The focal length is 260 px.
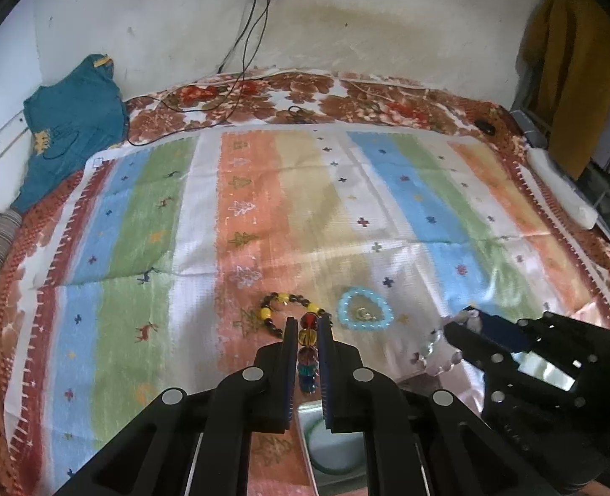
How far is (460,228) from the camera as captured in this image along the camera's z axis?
1.402 feet

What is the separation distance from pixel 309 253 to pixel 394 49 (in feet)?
2.938

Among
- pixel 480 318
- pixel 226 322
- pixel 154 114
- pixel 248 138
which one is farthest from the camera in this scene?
pixel 154 114

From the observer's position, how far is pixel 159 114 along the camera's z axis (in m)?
0.629

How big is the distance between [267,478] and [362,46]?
112.3cm

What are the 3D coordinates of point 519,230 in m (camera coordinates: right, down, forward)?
(0.507, -0.051, 0.457)

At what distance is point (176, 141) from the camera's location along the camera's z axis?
21.49 inches

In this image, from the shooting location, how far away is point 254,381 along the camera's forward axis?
69 millimetres

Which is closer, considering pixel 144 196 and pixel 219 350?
pixel 219 350

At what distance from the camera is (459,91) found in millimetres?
841

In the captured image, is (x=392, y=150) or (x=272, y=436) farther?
(x=392, y=150)

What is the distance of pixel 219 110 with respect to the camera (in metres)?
0.648

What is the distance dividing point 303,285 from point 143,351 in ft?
0.737

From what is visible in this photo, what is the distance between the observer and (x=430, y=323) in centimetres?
30.4

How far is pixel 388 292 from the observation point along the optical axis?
335mm

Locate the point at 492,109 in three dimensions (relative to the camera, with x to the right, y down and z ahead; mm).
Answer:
(797, -611, 773)

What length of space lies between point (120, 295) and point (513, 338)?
42.9cm

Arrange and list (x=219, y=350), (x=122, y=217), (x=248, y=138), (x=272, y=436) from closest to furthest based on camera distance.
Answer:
(x=272, y=436), (x=219, y=350), (x=122, y=217), (x=248, y=138)

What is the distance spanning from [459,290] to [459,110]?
85.5 centimetres

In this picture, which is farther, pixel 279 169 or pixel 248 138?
pixel 248 138

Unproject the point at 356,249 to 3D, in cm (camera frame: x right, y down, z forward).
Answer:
(7.5, 0.2, 37.2)

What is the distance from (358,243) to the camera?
0.379 meters

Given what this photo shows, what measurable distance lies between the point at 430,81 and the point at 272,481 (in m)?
1.250
